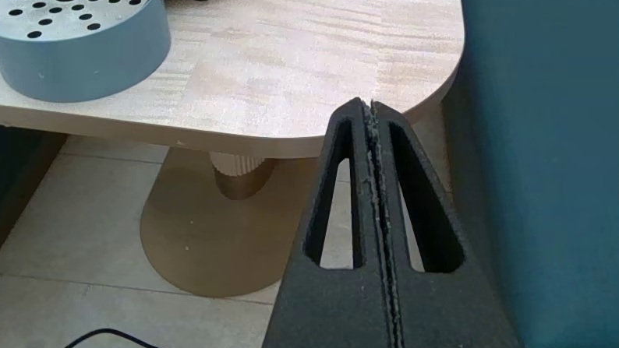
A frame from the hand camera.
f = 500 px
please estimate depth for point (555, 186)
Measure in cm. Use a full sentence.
The distance from the camera to point (555, 186) is 68.8cm.
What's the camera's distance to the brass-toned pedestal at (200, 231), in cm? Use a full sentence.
The depth of the brass-toned pedestal at (200, 231) is 113.6cm.
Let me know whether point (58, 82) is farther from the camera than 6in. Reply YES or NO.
YES.
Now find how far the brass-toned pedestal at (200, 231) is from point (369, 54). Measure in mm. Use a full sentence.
The 3D distance between point (369, 54) and the brass-toned pedestal at (200, 231) comes to 844mm.
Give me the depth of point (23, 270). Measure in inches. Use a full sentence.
Seen from the camera, point (23, 270) lies at a depth of 41.7in.
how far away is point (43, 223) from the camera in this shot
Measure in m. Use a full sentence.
From the viewpoint of this photo, point (43, 223) is 1.127m away.
